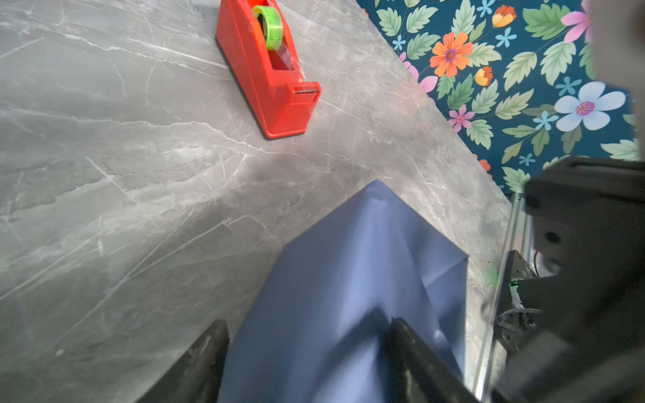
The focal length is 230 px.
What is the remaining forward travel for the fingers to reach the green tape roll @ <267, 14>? 0.235 metres forward.
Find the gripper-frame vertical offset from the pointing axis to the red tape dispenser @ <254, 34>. Move 0.129 metres up.
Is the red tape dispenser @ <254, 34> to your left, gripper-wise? Yep
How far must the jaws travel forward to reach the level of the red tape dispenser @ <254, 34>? The red tape dispenser @ <254, 34>: 0.222 metres.
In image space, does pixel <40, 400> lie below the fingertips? Yep.
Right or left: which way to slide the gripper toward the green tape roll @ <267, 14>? Pretty sure it's left.
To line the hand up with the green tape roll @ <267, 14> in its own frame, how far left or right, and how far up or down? The gripper should go 0.041 metres left and 0.147 metres up.
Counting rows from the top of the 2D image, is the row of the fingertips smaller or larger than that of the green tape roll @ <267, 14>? The row number is larger for the fingertips.
